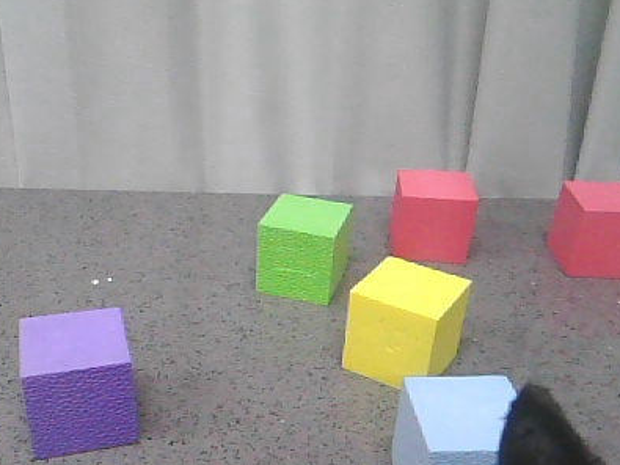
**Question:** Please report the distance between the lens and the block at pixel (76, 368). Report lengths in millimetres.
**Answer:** 418 millimetres

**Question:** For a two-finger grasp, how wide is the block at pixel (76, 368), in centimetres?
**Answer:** 5.8 centimetres

